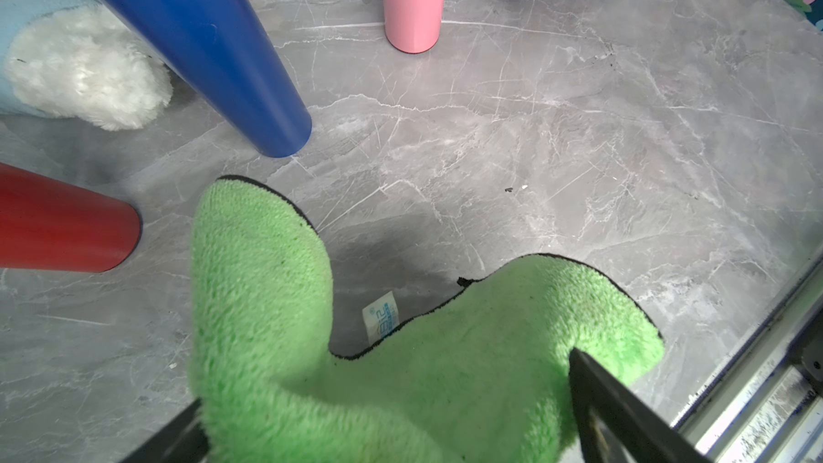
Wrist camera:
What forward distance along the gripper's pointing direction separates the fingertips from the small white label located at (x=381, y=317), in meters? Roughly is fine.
0.14 meters.
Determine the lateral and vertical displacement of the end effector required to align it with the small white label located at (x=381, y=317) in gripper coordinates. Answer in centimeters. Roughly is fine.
Left: 4 centimeters and down: 13 centimeters.
